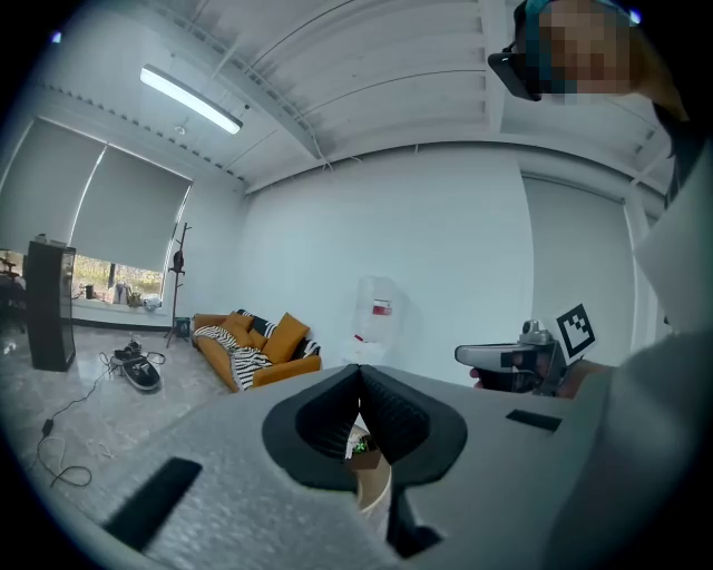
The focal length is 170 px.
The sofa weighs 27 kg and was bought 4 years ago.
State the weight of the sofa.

27 kg

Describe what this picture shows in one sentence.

A fisheye view past a gripper's closed black fingers shows a white-walled room with an orange sofa, windows with grey blinds, and a person holding another device on the right.

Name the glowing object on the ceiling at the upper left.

A long fluorescent-style light.

In this image, is the orange sofa near (253, 345) over 9 feet away from the camera? Answer yes or no.

No

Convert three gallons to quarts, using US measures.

Three US gallons is 12 quarts.

What's the straight distance from point (359, 246) over to the orange sofa near (253, 345), in feet?

The distance is about 5.2 feet.

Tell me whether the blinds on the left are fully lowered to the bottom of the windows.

No, they stop short.

